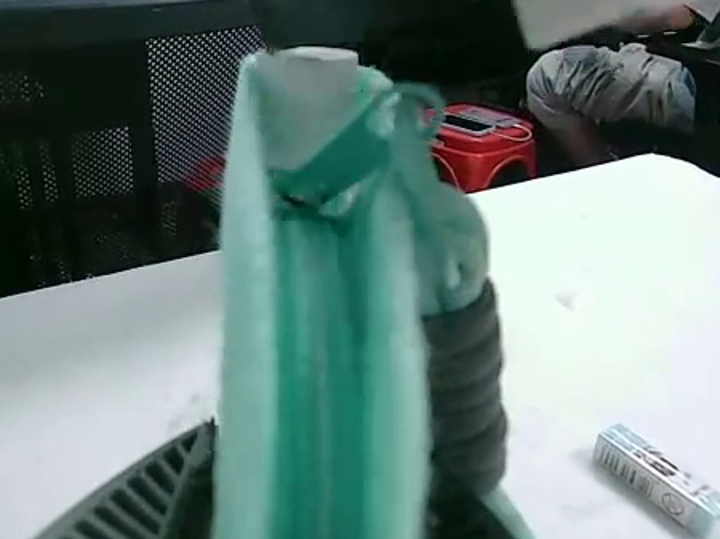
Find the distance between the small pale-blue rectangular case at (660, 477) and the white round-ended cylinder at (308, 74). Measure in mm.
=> Roughly 311 mm in a straight line.
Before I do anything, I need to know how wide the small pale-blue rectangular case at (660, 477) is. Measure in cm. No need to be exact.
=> My estimate is 2 cm.
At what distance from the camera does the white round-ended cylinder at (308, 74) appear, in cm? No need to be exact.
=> Looks like 12 cm.
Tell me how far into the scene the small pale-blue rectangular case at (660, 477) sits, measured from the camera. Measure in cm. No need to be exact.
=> The camera is 34 cm from the small pale-blue rectangular case at (660, 477).
